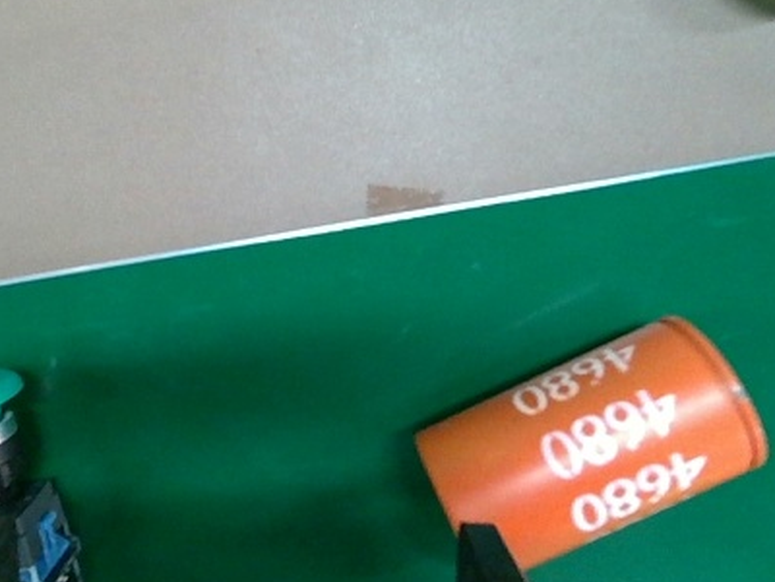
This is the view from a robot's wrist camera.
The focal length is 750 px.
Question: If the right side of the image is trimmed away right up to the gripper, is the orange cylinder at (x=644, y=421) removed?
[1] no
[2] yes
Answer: 2

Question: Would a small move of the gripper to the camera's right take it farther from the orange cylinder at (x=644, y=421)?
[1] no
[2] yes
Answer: 1

